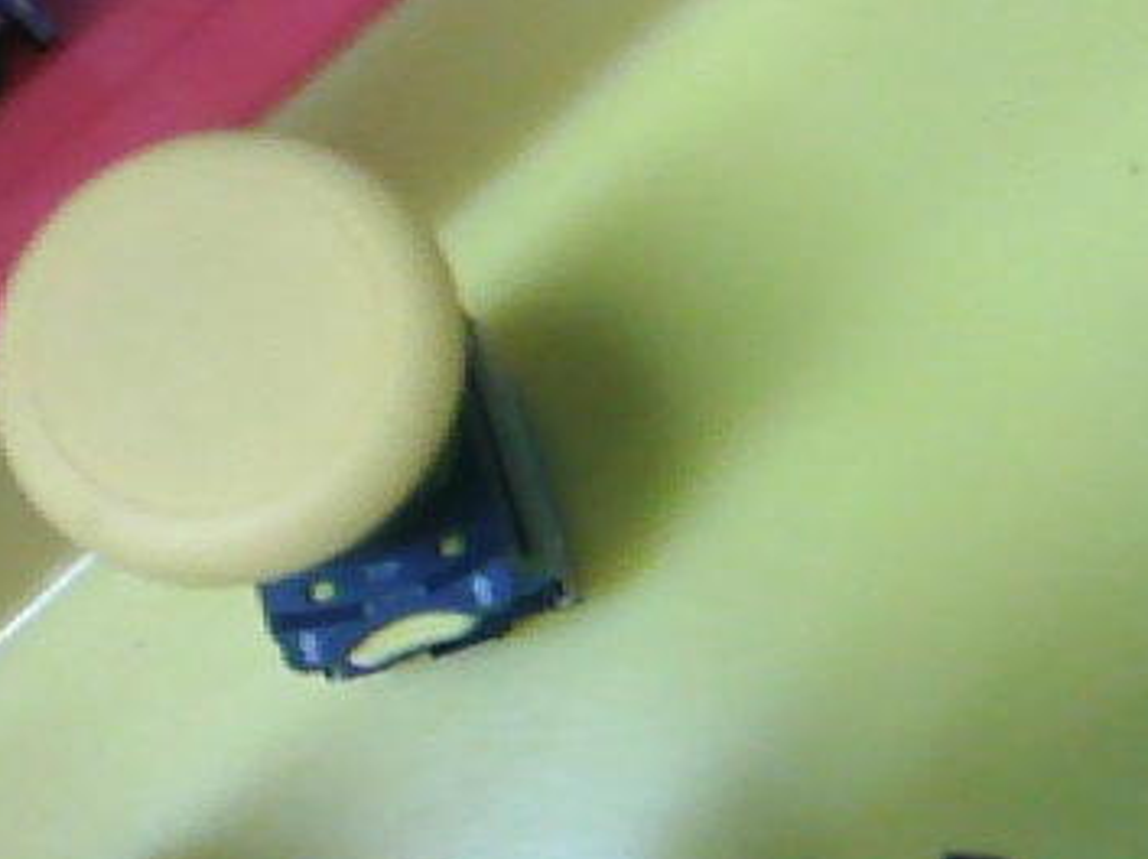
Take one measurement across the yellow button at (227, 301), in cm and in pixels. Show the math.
Physical span ≈ 3.7 cm
Opposite edges: (227, 135), (227, 580)
Span in the image = 580 - 135 = 445 px
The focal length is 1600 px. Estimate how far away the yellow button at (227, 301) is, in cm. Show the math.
Depth = focal length * physical span / span in the image = 1600 * 3.7 / 445 = 13.3 cm
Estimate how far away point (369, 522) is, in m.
0.129
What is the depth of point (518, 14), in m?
0.198
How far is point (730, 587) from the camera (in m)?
0.199
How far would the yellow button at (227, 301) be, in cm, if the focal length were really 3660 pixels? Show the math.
Depth = focal length * physical span / span in the image = 3660 * 3.7 / 445 = 30.4 cm
